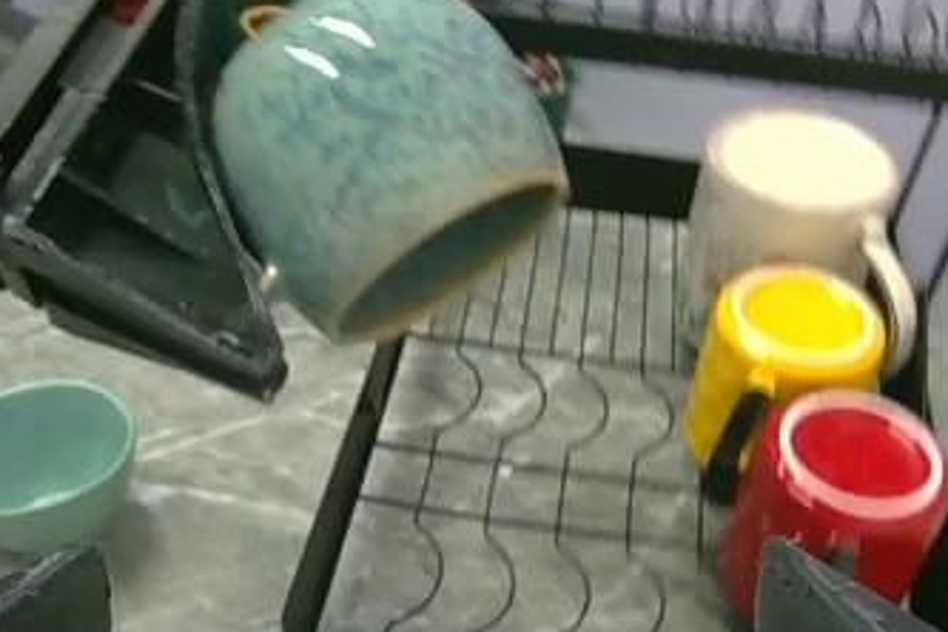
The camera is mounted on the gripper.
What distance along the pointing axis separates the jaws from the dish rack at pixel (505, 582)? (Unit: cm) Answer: 21.8
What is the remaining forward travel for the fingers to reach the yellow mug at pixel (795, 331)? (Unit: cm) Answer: 30.2
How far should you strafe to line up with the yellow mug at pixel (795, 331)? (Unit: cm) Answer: right: 16.1
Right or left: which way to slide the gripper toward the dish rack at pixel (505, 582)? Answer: right
